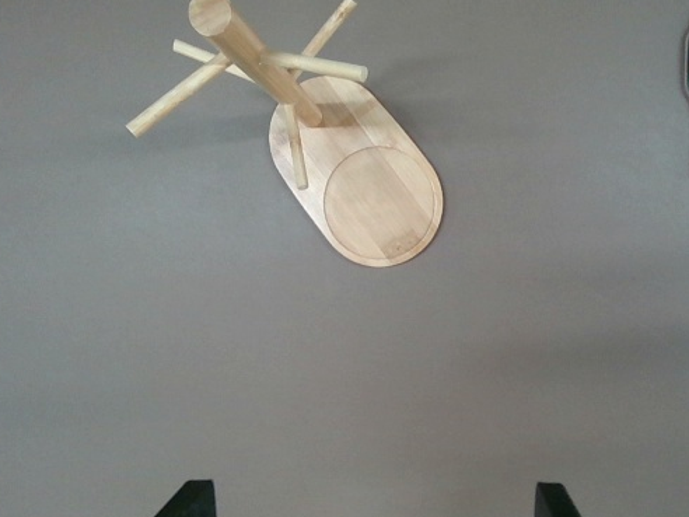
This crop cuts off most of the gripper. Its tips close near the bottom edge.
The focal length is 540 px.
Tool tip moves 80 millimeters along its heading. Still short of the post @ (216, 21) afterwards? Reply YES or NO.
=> YES
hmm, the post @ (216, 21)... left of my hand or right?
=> Should be left.
